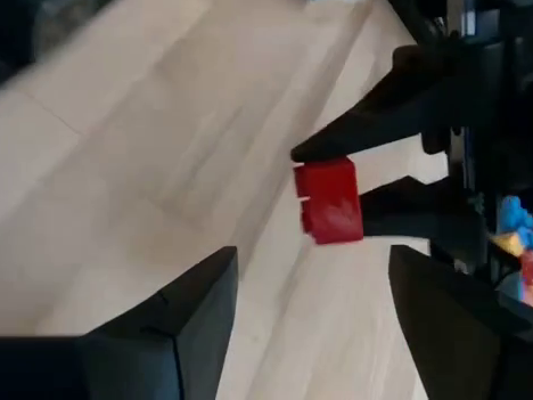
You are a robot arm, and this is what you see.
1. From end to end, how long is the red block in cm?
3.3
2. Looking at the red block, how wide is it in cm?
2.3
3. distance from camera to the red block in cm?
14.5
